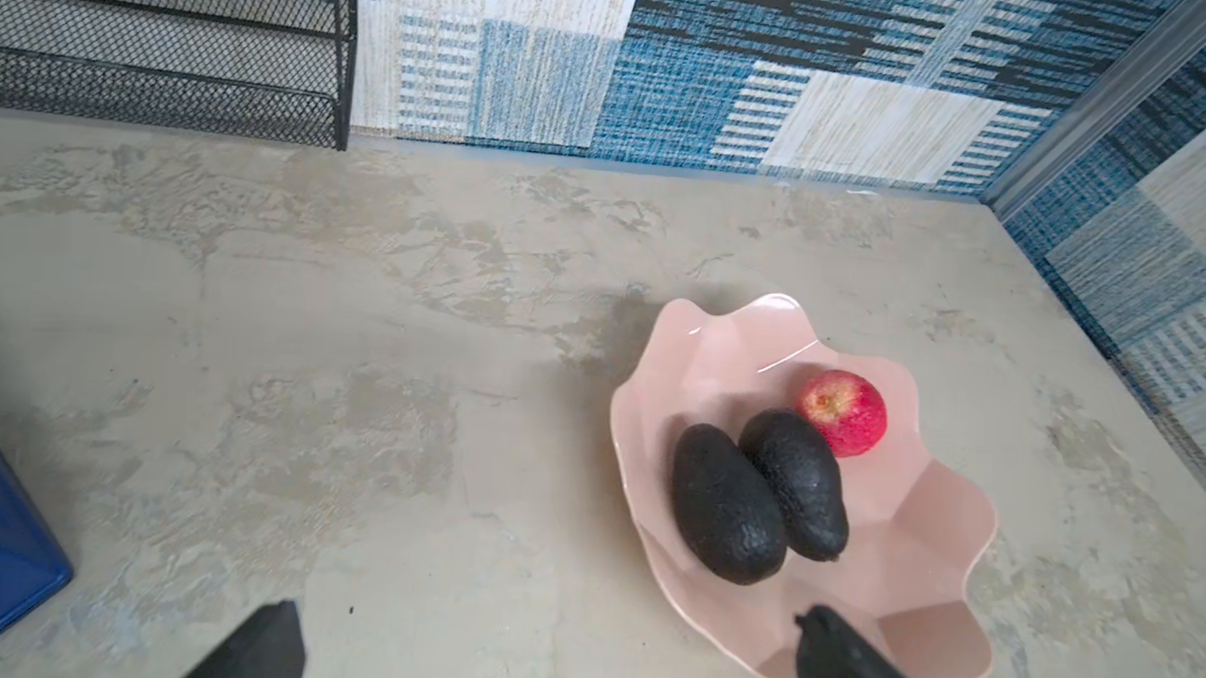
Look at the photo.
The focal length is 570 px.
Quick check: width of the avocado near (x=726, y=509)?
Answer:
approx. 2.3 inches
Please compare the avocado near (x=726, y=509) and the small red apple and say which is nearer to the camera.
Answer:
the avocado
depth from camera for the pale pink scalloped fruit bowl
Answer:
approx. 16.9 inches
